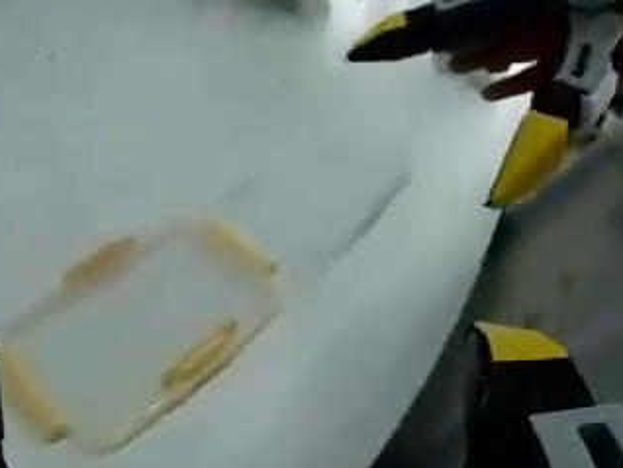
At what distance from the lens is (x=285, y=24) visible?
73.1 cm

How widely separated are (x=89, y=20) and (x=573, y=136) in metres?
0.729

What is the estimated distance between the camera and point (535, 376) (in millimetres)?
86

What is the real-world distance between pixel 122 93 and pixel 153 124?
0.261 ft

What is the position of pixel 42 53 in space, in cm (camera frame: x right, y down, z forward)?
(-38.3, -24.6, 46.1)

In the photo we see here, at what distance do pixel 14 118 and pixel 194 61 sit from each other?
0.273m

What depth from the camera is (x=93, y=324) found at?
241mm

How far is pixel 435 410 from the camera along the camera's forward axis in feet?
0.886

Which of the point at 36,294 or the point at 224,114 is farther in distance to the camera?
the point at 224,114

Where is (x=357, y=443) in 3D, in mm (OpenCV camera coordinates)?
(33, 132, 236)

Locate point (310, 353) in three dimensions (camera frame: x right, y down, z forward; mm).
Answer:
(2, 81, 274)

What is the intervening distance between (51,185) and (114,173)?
5.9 centimetres

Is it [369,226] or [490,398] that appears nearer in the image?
[490,398]

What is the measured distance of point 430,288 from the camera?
340mm

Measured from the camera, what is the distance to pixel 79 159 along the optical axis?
1.114 ft

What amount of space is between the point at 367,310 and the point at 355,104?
0.325 metres

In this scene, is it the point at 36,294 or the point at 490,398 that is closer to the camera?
the point at 490,398

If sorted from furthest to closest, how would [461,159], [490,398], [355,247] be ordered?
[461,159] → [355,247] → [490,398]

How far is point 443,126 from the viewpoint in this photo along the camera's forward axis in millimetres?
558

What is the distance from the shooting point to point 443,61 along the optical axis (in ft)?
2.388

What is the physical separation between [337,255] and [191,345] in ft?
0.464

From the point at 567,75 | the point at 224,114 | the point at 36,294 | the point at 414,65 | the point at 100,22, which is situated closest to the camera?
the point at 567,75

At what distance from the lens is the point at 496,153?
0.541 meters
